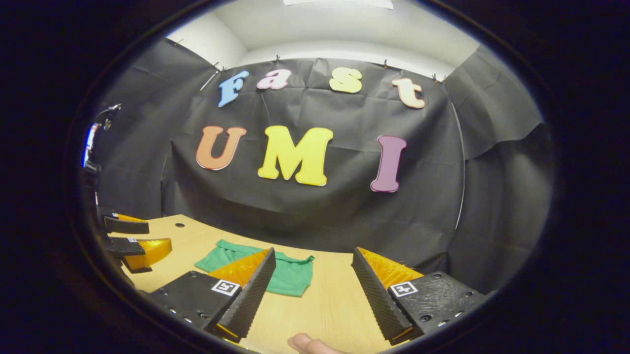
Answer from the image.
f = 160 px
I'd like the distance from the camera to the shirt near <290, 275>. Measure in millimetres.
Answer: 438mm
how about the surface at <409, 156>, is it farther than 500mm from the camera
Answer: yes
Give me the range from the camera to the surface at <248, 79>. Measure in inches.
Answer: 32.5in
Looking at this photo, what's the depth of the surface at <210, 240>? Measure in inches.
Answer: 21.5in
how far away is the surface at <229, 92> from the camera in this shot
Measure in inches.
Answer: 32.6in
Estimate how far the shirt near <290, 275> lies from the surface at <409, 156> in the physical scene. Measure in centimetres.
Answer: 77.8cm
